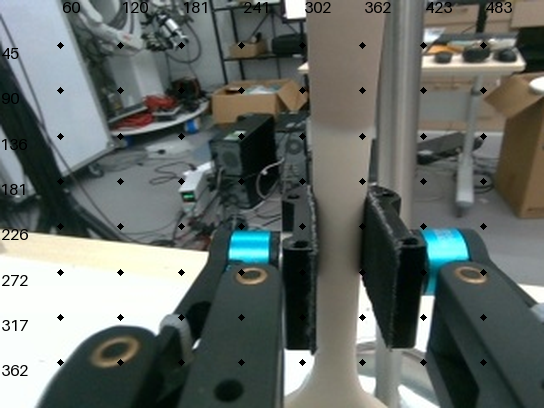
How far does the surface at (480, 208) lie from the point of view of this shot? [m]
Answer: 1.53 m
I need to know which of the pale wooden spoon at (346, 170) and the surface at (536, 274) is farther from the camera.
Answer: the surface at (536, 274)
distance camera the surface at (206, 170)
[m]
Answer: 1.90 m
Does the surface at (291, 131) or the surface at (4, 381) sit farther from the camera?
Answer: the surface at (291, 131)
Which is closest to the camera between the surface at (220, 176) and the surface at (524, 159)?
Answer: the surface at (524, 159)
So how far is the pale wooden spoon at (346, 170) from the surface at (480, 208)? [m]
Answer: 1.70 m
